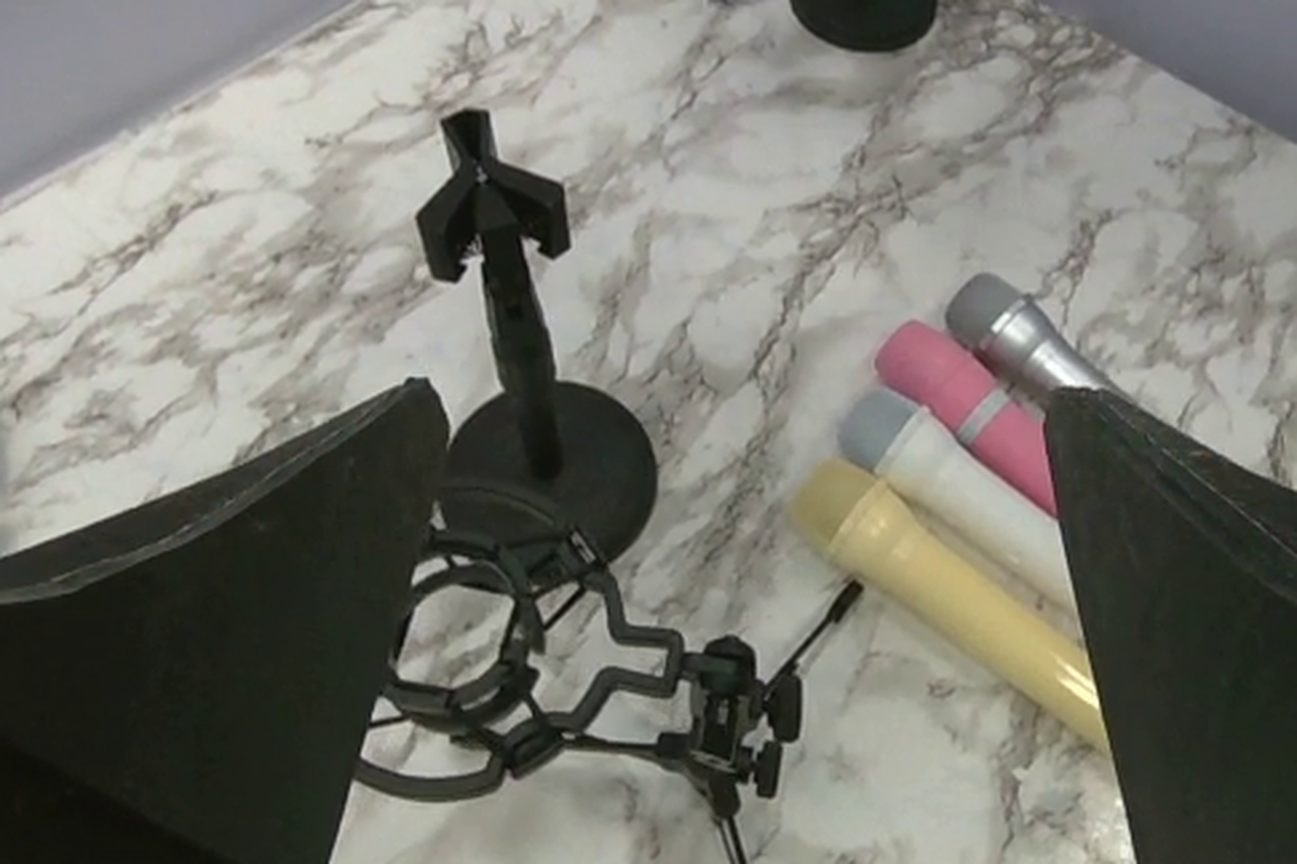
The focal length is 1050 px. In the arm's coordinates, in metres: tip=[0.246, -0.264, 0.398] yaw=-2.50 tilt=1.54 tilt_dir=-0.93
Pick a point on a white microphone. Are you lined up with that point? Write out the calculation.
White microphone: at (886, 434)
Where the gripper would land, going straight down: (707, 760)
Offset right in the image ≈ 0.085 m
Offset up in the image ≈ 0.190 m
Image right, in the arm's axes = (cos(yaw), sin(yaw)) = (cos(-2.50), sin(-2.50)) = (-0.801, -0.598)
Image up, in the arm's axes = (-sin(yaw), cos(yaw)) = (0.598, -0.801)
Move = offset right × image right + offset up × image up = 0.085 × (-0.801, -0.598) + 0.190 × (0.598, -0.801) = (0.046, -0.203) m
New position = tip + move = (0.246, -0.264) + (0.046, -0.203) = (0.292, -0.467) m
Length of the move = √(0.046² + (-0.203)²) = 0.208 m
Lined up (within 0.02 m)? 0.208 ≥ 0.02, so no
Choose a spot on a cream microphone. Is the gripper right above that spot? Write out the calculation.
Cream microphone: at (851, 514)
Where the gripper would land, going straight down: (707, 760)
Offset right in the image ≈ 0.066 m
Offset up in the image ≈ 0.144 m
Image right, in the arm's axes = (cos(yaw), sin(yaw)) = (cos(-2.50), sin(-2.50)) = (-0.801, -0.598)
Image up, in the arm's axes = (-sin(yaw), cos(yaw)) = (0.598, -0.801)
Move = offset right × image right + offset up × image up = 0.066 × (-0.801, -0.598) + 0.144 × (0.598, -0.801) = (0.033, -0.155) m
New position = tip + move = (0.246, -0.264) + (0.033, -0.155) = (0.279, -0.419) m
Length of the move = √(0.033² + (-0.155)²) = 0.158 m
Lined up (within 0.02 m)? 0.158 ≥ 0.02, so no
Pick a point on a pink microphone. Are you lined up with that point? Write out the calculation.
Pink microphone: at (929, 367)
Where the gripper would land, going straight down: (707, 760)
Offset right in the image ≈ 0.111 m
Offset up in the image ≈ 0.234 m
Image right, in the arm's axes = (cos(yaw), sin(yaw)) = (cos(-2.50), sin(-2.50)) = (-0.801, -0.598)
Image up, in the arm's axes = (-sin(yaw), cos(yaw)) = (0.598, -0.801)
Move = offset right × image right + offset up × image up = 0.111 × (-0.801, -0.598) + 0.234 × (0.598, -0.801) = (0.051, -0.254) m
New position = tip + move = (0.246, -0.264) + (0.051, -0.254) = (0.297, -0.518) m
Length of the move = √(0.051² + (-0.254)²) = 0.259 m
Lined up (within 0.02 m)? 0.259 ≥ 0.02, so no
